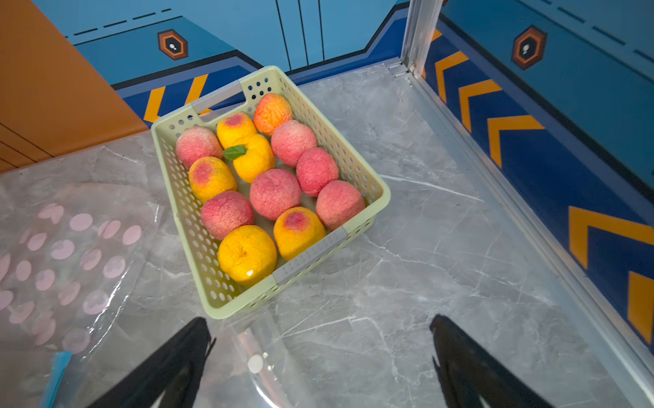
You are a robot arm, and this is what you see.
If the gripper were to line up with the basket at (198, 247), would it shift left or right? Looks like left.
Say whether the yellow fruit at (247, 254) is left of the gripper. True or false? True.
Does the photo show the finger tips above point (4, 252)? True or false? False.
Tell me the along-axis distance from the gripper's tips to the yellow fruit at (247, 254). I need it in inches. Estimated 5.4in.
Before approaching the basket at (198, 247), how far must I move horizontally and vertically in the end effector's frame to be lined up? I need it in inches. The alignment correction needed for the basket at (198, 247) in the tool frame is 5.2in to the left and 2.6in down.
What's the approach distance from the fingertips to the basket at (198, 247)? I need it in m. It's 0.136m.
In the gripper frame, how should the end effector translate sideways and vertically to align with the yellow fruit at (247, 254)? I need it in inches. Move the gripper 3.2in to the left and 3.0in down.
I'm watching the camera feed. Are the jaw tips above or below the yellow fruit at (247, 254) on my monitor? In the picture, the jaw tips are below the yellow fruit at (247, 254).
